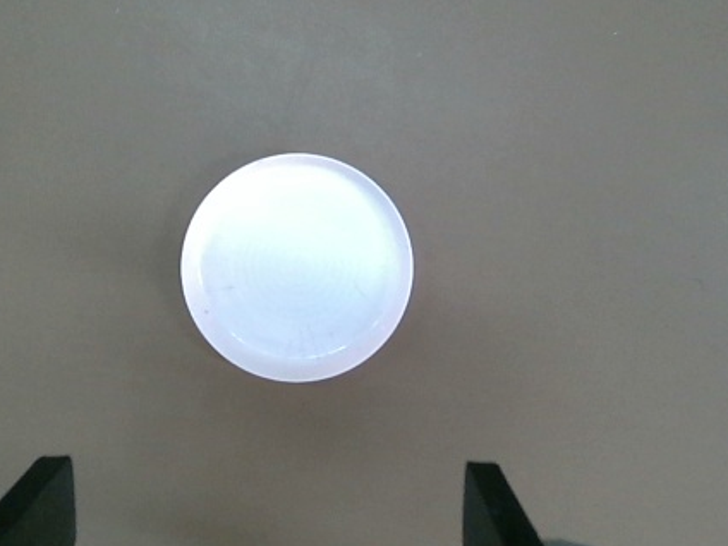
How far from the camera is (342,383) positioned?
56.9cm

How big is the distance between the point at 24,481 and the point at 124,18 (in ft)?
1.485

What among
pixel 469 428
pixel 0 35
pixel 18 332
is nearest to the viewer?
pixel 0 35

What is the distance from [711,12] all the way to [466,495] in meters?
0.537

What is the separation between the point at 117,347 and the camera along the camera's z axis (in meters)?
0.544

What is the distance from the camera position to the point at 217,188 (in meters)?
0.513

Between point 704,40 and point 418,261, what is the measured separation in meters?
0.294

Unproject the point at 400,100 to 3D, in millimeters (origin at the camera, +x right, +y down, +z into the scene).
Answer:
(29, -139, 530)

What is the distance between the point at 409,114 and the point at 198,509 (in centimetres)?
38.1

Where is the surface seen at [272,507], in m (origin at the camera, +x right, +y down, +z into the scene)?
(-0.081, 0.203, 0.583)

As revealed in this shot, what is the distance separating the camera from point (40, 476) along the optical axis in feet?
0.445

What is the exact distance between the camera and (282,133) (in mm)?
526

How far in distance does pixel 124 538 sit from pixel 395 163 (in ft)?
1.305

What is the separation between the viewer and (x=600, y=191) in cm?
56.0

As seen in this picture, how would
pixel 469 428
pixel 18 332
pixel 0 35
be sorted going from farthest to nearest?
pixel 469 428 > pixel 18 332 > pixel 0 35

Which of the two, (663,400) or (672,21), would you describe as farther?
(663,400)

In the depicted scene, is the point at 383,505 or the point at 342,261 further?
the point at 383,505

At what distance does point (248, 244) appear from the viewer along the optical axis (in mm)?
535

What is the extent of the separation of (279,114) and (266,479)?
1.019 feet

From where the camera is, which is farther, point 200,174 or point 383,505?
point 383,505

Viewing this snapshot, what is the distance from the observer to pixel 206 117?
518mm

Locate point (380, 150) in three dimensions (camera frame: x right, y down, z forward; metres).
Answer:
(0.012, -0.100, 0.536)

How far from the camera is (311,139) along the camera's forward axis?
529 mm
